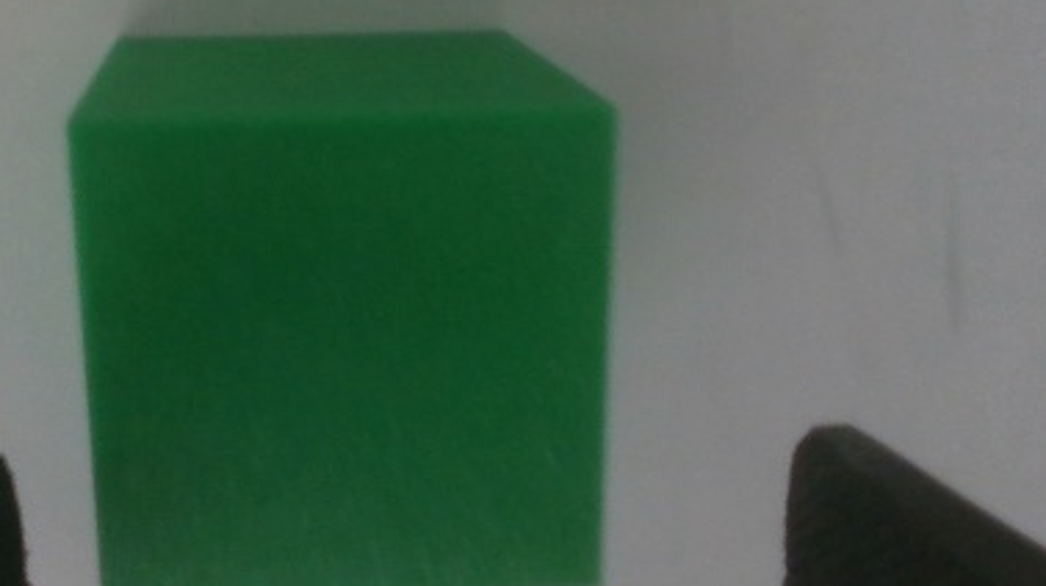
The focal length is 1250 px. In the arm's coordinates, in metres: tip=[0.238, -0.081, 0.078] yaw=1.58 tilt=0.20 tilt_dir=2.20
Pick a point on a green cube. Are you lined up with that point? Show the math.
Green cube: pixel (338, 324)
Going straight down, the gripper lands at: (416, 548)
Offset right in the picture ≈ -0.007 m
Offset up in the picture ≈ 0.023 m
Picture right, in the arm's axes = (cos(yaw), sin(yaw)) = (cos(1.58), sin(1.58)) = (-0.009, 1.000)
Picture up, in the arm's axes = (-sin(yaw), cos(yaw)) = (-1.000, -0.009)
Move = offset right * picture right + offset up * picture up = -0.007 * (-0.009, 1.000) + 0.023 * (-1.000, -0.009) = (-0.023, -0.007) m
Goal = tip + move = (0.238, -0.081) + (-0.023, -0.007) = (0.215, -0.088) m
Distance to move = sqrt((-0.023)^2 + (-0.007)^2) = 0.024 m
Lined up (within 0.02 m)? 0.024 >= 0.02, so no
